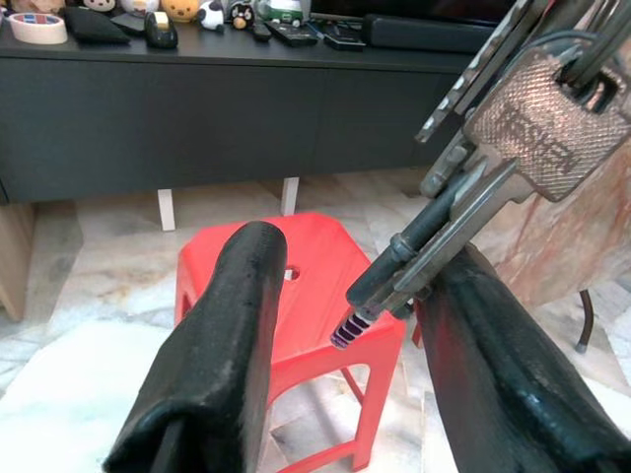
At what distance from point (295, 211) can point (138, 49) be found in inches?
29.53

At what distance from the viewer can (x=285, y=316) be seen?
53.2cm

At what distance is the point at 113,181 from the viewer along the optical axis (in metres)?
1.023

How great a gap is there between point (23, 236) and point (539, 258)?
1269 mm

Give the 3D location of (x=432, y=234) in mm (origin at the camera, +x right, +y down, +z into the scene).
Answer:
(22, 0, 76)

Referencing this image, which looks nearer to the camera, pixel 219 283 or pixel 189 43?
pixel 219 283

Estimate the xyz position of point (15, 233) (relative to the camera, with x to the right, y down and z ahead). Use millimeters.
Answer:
(-767, -4, 1027)

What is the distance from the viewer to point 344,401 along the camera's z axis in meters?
0.942

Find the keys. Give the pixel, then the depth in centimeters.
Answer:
[513,148], 7.4 centimeters

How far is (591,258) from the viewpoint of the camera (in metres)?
0.906

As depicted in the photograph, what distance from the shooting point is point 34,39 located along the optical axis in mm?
825

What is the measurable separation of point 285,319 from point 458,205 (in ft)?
1.552

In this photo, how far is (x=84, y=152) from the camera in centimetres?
95.0

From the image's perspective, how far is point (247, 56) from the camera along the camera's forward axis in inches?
38.08

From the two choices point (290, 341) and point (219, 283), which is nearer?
point (219, 283)

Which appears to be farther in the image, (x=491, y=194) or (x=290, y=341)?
(x=290, y=341)

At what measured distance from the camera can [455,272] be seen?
76 millimetres

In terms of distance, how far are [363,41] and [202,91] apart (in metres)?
0.590
